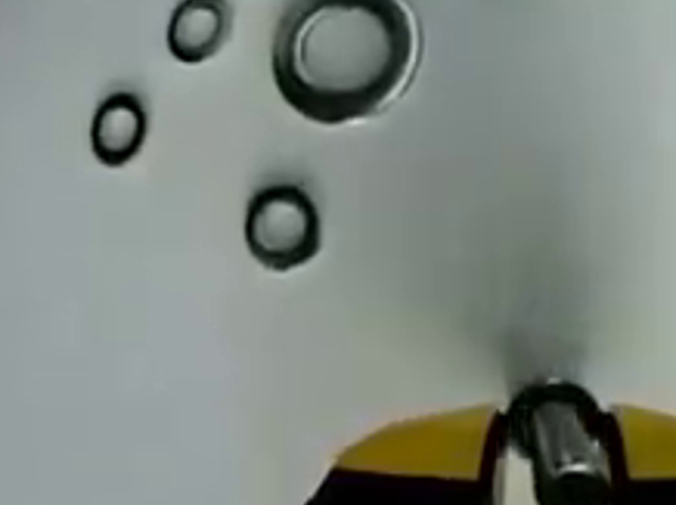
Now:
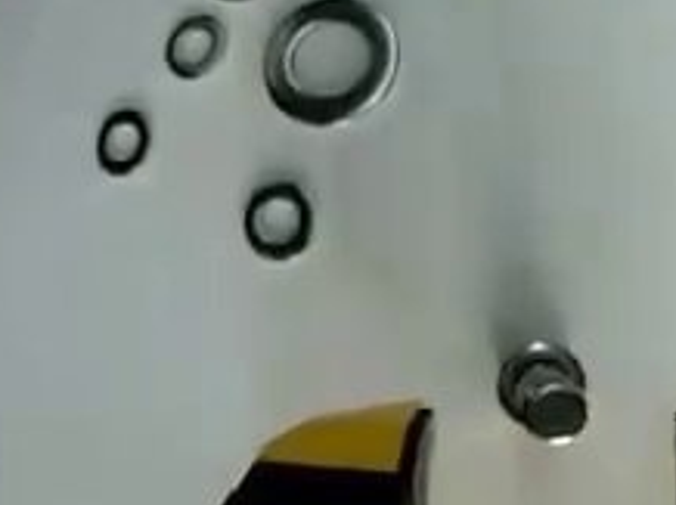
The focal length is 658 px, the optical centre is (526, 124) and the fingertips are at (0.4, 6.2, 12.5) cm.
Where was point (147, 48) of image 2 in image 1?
[147, 27]
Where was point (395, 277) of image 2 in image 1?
[405, 292]
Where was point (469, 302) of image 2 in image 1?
[486, 323]
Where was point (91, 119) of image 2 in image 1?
[85, 102]
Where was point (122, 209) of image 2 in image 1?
[116, 203]
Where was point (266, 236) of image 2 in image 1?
[268, 242]
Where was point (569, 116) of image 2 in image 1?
[604, 122]
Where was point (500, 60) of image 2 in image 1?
[532, 57]
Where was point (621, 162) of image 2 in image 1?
[658, 176]
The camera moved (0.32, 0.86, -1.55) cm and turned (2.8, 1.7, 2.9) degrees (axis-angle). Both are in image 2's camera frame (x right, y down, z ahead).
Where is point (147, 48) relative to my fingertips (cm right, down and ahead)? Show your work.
Match in image 1: (147, 27)
Lens distortion: noticeable, but triangulation still works here
Corrected for the turn = (147, 27) rotated by (-2.8, -1.7, -2.9) degrees = (119, 78)
Shift in y = 78 − 48 = 30 px
Pixels from centre = 78 − 124 = -46 px
Depth = (focal length × move down − pixels from centre × move ahead) / shift = (658 × 0.86 − (-46) × (-1.55)) / 30 = (565.88 − 71.3) / 30 = 494.58 / 30 = 16.5 cm
Right of the camera ≈ -10.9 cm
Down from the camera ≈ -2.2 cm
Offset = (right, down, depth) − fingertips = (-10.9, -2.2, 16.5) − (0.4, 6.2, 12.5) = (-11.3, -8.4, 4.0) cm
Between the fingers? no
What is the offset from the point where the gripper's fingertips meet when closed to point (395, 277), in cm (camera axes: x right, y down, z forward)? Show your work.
Match in image 1: (405, 292)
Lens distortion: small
Corrected for the turn = (405, 292) rotated by (-2.8, -1.7, -2.9) degrees = (393, 334)
Shift in y = 334 − 277 = 57 px
Pixels from centre = 334 − 124 = 210 px
Depth = (focal length × move down − pixels from centre × move ahead) / shift = (658 × 0.86 − 210 × (-1.55)) / 57 = (565.88 − (-325.5)) / 57 = 891.38 / 57 = 15.6 cm
Right of the camera ≈ -3.2 cm
Down from the camera ≈ 3.8 cm
Offset = (right, down, depth) − fingertips = (-3.2, 3.8, 15.6) − (0.4, 6.2, 12.5) = (-3.6, -2.4, 3.1) cm
Between the fingers? no
